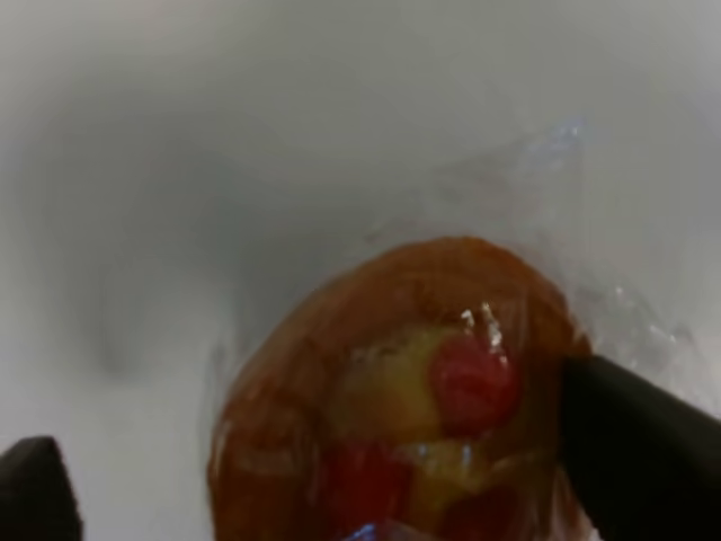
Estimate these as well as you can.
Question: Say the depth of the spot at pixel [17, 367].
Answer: 15.9 centimeters

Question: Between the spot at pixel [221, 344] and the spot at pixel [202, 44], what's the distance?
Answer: 6.6 centimeters

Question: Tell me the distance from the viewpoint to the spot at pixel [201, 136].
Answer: 15.1 centimeters

